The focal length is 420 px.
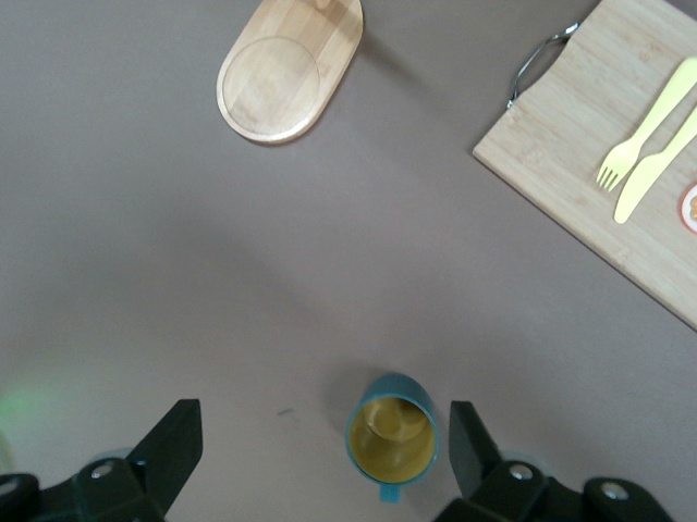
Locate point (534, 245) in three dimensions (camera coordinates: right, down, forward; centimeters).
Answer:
(19.7, -2.2, 45.5)

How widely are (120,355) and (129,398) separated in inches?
2.15

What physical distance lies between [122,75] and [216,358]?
0.385 m

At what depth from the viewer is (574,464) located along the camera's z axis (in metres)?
0.437

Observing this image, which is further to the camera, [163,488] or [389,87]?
[389,87]

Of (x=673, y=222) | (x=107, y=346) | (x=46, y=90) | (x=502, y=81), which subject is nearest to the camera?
(x=673, y=222)

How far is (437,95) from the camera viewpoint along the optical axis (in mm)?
480

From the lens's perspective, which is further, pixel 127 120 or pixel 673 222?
pixel 127 120

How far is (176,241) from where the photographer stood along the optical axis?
1.699 ft

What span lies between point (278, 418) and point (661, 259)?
0.442m

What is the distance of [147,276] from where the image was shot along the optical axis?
52.1cm

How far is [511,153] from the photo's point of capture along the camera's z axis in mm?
448

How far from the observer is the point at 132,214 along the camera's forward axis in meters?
0.529

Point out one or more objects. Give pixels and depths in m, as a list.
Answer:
- cup (390, 436): 0.441 m

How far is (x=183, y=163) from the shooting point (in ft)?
1.714

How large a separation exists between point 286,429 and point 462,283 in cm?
26.0

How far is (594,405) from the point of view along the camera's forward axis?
1.435 ft

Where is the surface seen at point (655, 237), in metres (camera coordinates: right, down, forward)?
(0.307, -0.028, 0.423)
